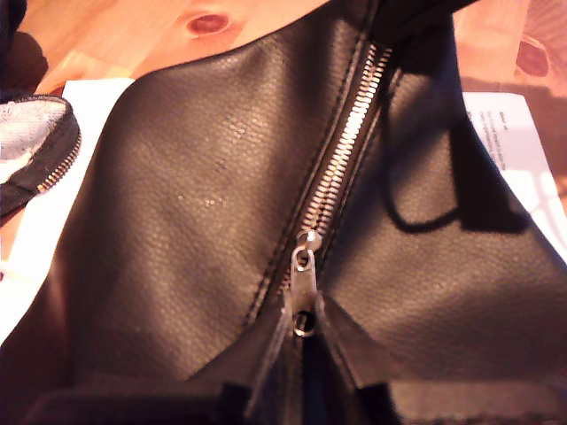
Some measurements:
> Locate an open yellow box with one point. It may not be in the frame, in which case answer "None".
None
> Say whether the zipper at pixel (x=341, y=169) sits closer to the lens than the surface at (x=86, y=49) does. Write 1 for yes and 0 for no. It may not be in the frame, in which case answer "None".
1
